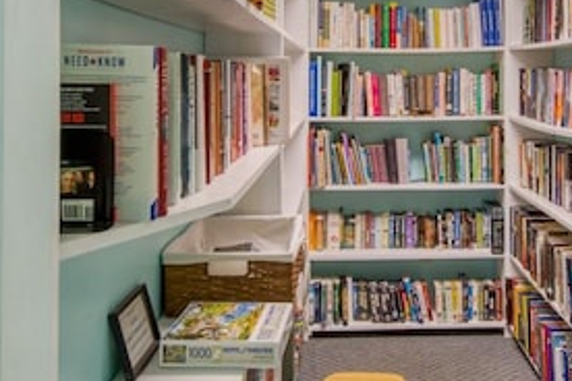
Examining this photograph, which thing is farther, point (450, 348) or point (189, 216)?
point (450, 348)

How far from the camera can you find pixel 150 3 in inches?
55.1

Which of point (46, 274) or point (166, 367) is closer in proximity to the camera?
point (46, 274)

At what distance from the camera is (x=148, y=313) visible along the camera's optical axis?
1.67 m

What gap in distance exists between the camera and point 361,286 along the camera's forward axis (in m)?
4.19

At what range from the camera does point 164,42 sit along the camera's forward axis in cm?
180

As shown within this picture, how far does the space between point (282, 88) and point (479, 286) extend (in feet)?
7.80

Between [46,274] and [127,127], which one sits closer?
[46,274]

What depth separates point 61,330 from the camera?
127 cm

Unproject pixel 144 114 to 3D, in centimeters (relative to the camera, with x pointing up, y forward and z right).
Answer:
(12, 105, -20)

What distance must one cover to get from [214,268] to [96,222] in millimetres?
902

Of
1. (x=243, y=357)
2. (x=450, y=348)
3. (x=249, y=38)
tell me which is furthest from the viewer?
(x=450, y=348)

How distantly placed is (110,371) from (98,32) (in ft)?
2.27

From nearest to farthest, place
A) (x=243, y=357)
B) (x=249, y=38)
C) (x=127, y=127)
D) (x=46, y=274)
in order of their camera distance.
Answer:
1. (x=46, y=274)
2. (x=127, y=127)
3. (x=243, y=357)
4. (x=249, y=38)

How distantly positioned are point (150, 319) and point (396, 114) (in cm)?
269

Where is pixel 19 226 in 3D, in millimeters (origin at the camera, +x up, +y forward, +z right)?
(-37, 835, -293)

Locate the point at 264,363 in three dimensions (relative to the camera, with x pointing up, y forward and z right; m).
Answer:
(-0.37, 1.51, -0.04)

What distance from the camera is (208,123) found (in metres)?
1.53

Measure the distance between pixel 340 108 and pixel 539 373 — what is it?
1.87 meters

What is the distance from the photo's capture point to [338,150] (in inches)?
162

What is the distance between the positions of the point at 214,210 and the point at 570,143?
2671mm

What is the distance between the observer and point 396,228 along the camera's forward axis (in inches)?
164

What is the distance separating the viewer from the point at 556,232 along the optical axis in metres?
3.21
